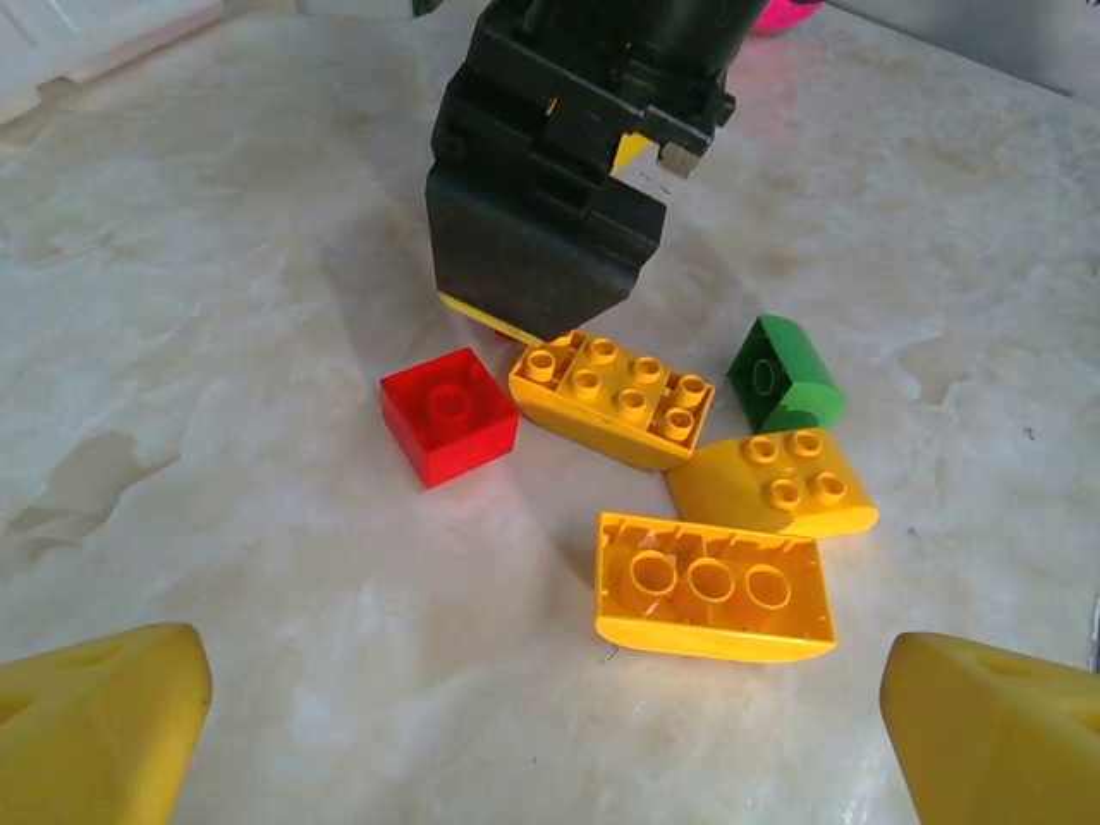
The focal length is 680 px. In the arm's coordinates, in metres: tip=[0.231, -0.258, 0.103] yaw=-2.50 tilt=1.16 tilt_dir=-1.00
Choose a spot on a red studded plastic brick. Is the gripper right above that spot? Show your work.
Red studded plastic brick: at (452, 421)
Where the gripper would land: (484, 797)
Error right in the picture ≈ -0.017 m
Error up in the picture ≈ 0.094 m
Picture right, in the arm's axes = (cos(yaw), sin(yaw)) = (cos(-2.50), sin(-2.50)) = (-0.801, -0.598)
Picture up, in the arm's axes = (-sin(yaw), cos(yaw)) = (0.598, -0.801)
Move = error right × picture right + error up × picture up = -0.017 × (-0.801, -0.598) + 0.094 × (0.598, -0.801) = (0.070, -0.065) m
Target = tip + move = (0.231, -0.258) + (0.070, -0.065) = (0.301, -0.323) m
Length of the move = √(0.070² + (-0.065)²) = 0.096 m
Lined up (within 0.02 m)? 0.096 ≥ 0.02, so no
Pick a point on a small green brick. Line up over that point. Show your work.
Small green brick: at (784, 387)
Where the gripper would land: (484, 797)
Error right in the picture ≈ 0.091 m
Error up in the picture ≈ 0.119 m
Picture right, in the arm's axes = (cos(yaw), sin(yaw)) = (cos(-2.50), sin(-2.50)) = (-0.801, -0.598)
Picture up, in the arm's axes = (-sin(yaw), cos(yaw)) = (0.598, -0.801)
Move = error right × picture right + error up × picture up = 0.091 × (-0.801, -0.598) + 0.119 × (0.598, -0.801) = (-0.002, -0.150) m
Target = tip + move = (0.231, -0.258) + (-0.002, -0.150) = (0.229, -0.408) m
Length of the move = √((-0.002)² + (-0.150)²) = 0.150 m
Lined up before moving (within 0.02 m)? 0.150 ≥ 0.02, so no
